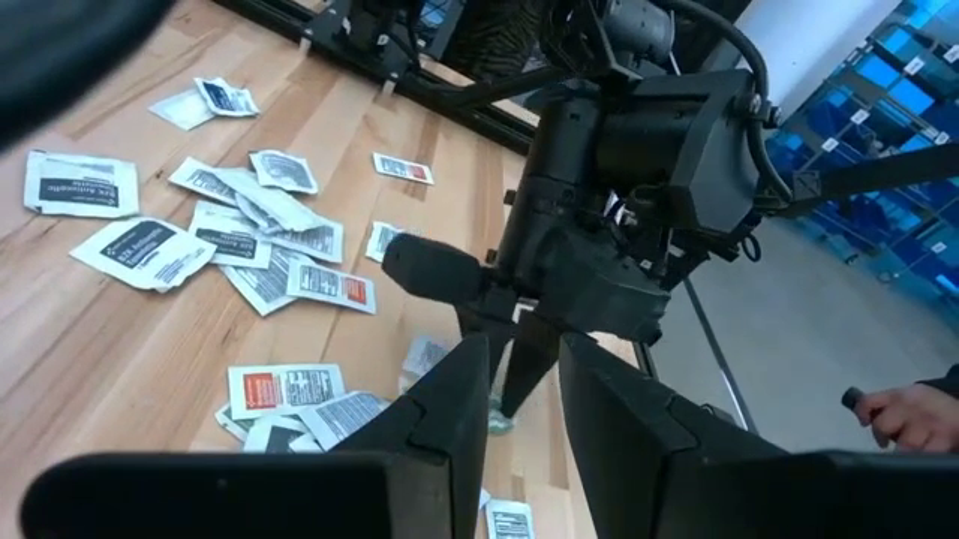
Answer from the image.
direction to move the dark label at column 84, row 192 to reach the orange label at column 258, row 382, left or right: right
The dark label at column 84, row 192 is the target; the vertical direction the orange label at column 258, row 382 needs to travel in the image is up.
